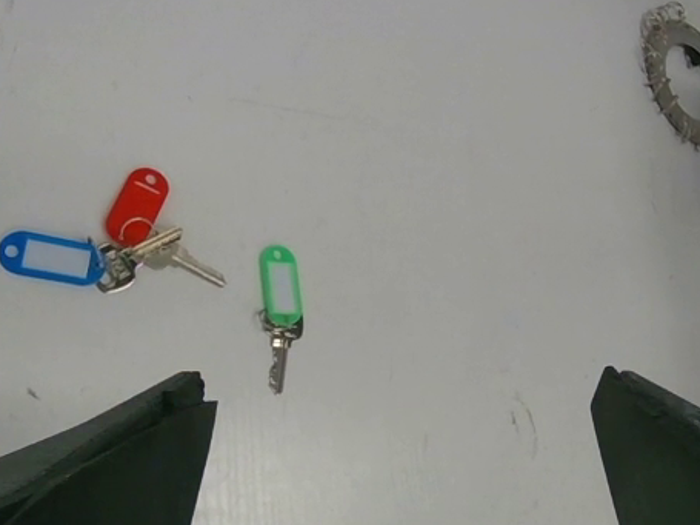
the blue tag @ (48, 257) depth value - 345mm
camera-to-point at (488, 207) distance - 504mm
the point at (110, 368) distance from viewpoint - 347mm
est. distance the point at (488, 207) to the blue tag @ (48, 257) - 302mm
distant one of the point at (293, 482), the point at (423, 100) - the point at (423, 100)
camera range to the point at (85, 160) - 370mm
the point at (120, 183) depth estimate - 375mm
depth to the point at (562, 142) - 566mm
